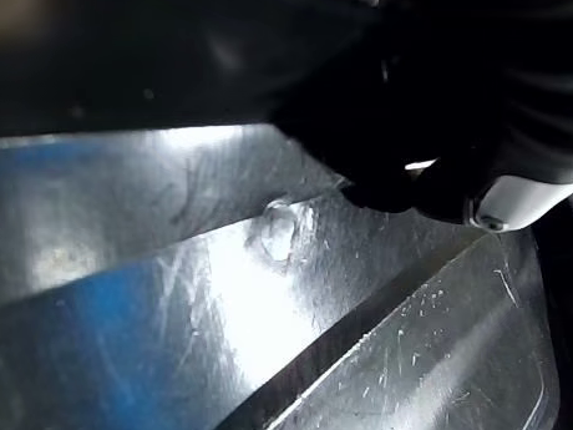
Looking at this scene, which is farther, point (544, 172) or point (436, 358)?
point (436, 358)

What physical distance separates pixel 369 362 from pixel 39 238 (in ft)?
0.259

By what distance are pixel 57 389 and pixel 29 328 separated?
10 millimetres

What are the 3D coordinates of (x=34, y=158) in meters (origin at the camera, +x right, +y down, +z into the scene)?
(-0.039, -0.008, 0.064)

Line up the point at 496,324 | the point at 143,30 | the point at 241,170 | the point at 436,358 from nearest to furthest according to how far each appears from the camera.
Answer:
the point at 143,30, the point at 241,170, the point at 436,358, the point at 496,324

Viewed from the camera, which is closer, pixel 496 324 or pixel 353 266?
pixel 353 266

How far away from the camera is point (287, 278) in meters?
0.087

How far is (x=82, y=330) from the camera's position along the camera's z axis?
0.204 ft

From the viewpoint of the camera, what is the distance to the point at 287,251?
0.089 meters

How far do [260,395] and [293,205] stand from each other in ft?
0.147

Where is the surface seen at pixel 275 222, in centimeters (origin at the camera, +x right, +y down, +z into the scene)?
(-0.2, 0.2, 8.9)

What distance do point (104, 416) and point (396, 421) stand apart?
7.4cm

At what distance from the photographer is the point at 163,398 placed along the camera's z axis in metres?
0.065

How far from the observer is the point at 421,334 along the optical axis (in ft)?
0.369

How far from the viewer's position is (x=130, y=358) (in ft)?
0.212

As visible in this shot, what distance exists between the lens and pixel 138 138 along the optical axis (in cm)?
7.3

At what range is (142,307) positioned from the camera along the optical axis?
0.067 m

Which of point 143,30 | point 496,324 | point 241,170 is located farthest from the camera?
point 496,324

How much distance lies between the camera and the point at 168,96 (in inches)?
2.93

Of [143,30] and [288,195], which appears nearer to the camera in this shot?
[143,30]

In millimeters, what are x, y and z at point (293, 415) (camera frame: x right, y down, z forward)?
(1, 44, 78)

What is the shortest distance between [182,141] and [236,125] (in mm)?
14
